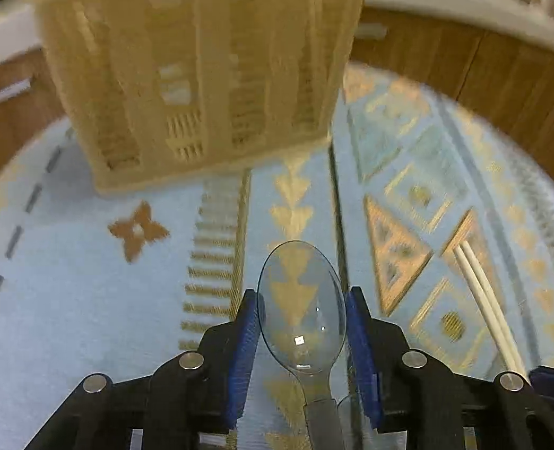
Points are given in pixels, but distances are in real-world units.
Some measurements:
What's the length of the vector from pixel <398, 364> to pixel <550, 224>? 26.5 cm
In this picture, how far from the camera is the blue patterned cloth located at <82, 292>? (Use n/a if it's out of view.) 16.9 cm
What distance separates pixel <295, 210> from pixel <231, 176>? 5.3 cm
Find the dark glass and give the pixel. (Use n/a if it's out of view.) n/a
